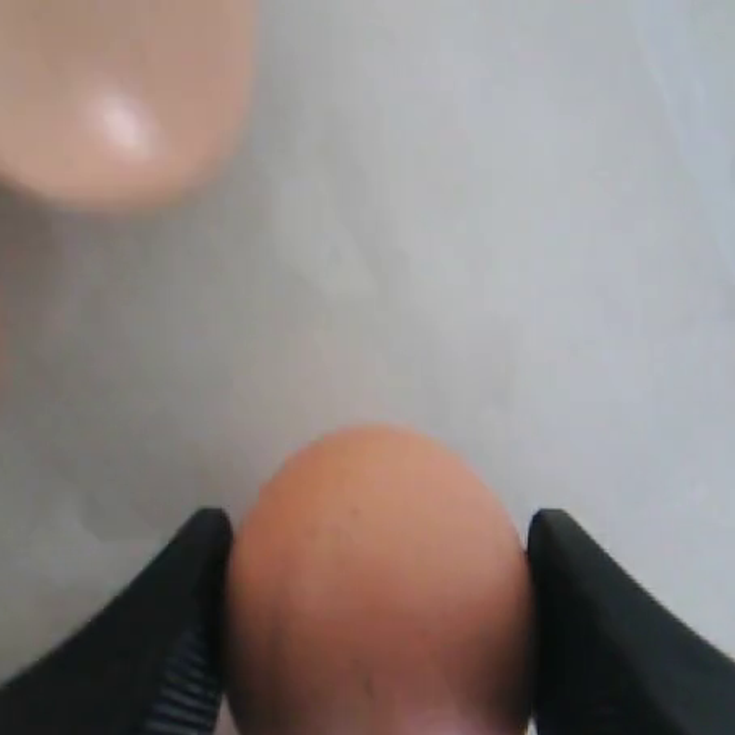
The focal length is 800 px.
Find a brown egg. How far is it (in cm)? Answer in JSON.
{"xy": [379, 640], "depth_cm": 9.7}
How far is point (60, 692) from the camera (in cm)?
7.3
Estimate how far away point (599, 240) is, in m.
0.149
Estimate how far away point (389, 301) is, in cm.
14.1
